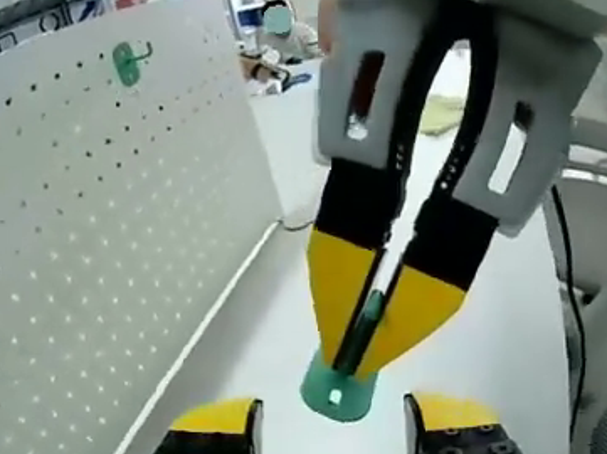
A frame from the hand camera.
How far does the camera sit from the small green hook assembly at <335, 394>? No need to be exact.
110 mm, roughly.
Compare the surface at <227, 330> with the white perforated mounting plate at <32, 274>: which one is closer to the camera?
The white perforated mounting plate at <32, 274> is in front.
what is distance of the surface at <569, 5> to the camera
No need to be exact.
Close to 55 mm.
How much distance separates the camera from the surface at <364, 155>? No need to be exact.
About 99 mm from the camera.
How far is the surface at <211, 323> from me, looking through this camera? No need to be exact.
433 mm or so.
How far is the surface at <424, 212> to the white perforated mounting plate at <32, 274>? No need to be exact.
approx 290 mm
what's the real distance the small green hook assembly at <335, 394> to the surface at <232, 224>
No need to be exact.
Estimated: 387 mm.
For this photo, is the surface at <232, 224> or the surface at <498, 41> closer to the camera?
The surface at <498, 41> is closer to the camera.
